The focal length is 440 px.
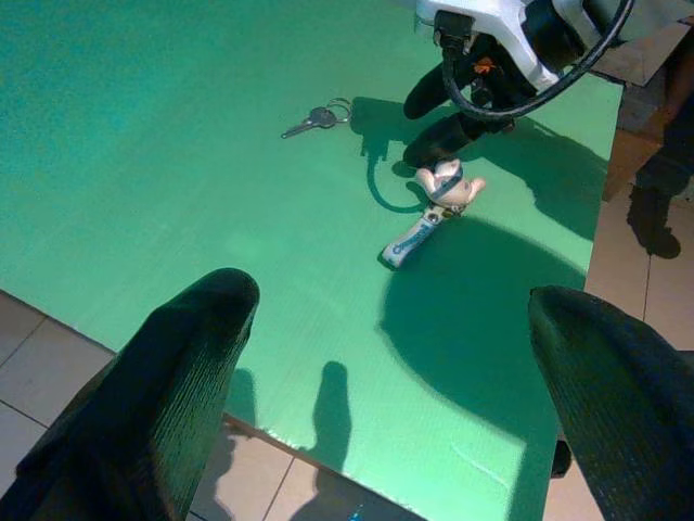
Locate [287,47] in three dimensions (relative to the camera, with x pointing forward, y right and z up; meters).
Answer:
(0.414, -0.059, 0.202)

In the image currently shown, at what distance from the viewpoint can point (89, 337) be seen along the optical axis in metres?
0.253

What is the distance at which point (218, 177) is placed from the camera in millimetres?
323

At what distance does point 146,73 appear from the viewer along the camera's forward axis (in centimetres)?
37.4

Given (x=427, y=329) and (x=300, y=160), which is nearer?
(x=427, y=329)

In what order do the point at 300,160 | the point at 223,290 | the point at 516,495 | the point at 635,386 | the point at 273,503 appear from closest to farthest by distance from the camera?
the point at 635,386 < the point at 223,290 < the point at 516,495 < the point at 300,160 < the point at 273,503

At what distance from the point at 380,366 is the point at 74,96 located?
31.8 cm

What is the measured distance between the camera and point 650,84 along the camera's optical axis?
0.948m

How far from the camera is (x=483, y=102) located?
0.951ft

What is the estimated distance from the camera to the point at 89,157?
1.044 ft

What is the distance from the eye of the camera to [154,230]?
0.960 feet

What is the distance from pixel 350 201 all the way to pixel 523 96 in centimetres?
13.4

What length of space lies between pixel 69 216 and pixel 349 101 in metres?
0.234

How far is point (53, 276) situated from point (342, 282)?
6.97 inches

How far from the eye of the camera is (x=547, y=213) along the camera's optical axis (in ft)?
1.158

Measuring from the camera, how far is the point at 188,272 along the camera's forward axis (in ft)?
0.920

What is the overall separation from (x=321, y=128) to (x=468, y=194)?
131mm

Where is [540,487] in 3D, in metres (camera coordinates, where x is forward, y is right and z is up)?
(0.247, 0.107, -0.127)

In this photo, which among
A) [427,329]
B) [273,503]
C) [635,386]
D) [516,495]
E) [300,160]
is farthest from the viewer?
[273,503]

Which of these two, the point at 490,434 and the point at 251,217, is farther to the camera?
the point at 251,217

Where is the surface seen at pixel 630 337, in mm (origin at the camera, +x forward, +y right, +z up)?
(73, 47, -12)

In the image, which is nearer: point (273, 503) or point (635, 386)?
point (635, 386)

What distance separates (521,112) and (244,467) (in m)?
0.723
